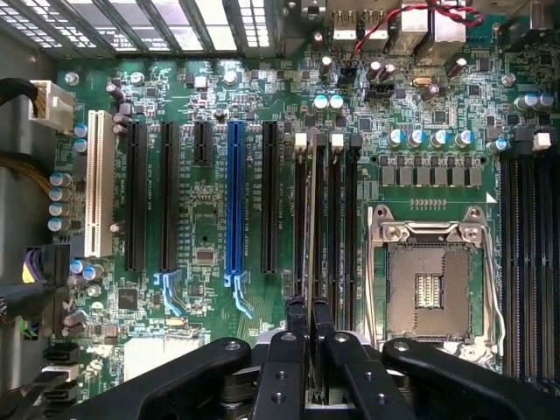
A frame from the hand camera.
In this picture, how far from the camera is the surface at (x=488, y=346) in centimetres? Just the number. 20.2
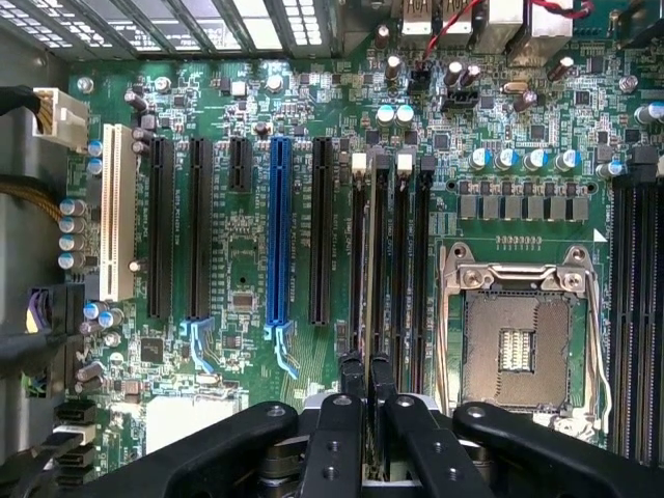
In this picture, how far from the camera is the surface at (x=287, y=297) in centimetres? Just the number. 20.3
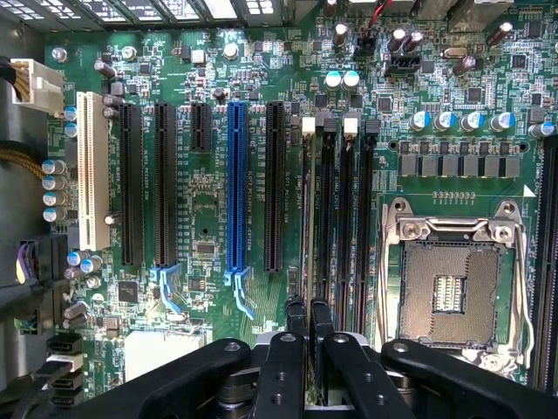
In this picture, how far from the camera is the CPU socket at (x=450, y=283) in centimetres? Just the number. 18.3
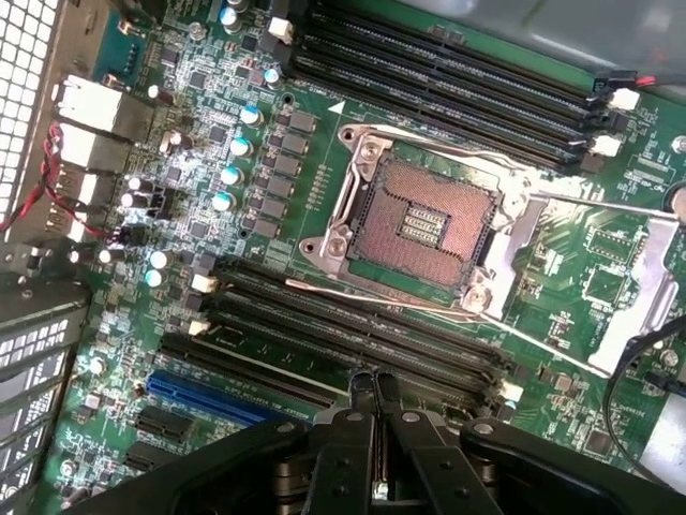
In this picture, how far from the camera is the surface at (x=190, y=262) in centimetres? Just the number. 20.5
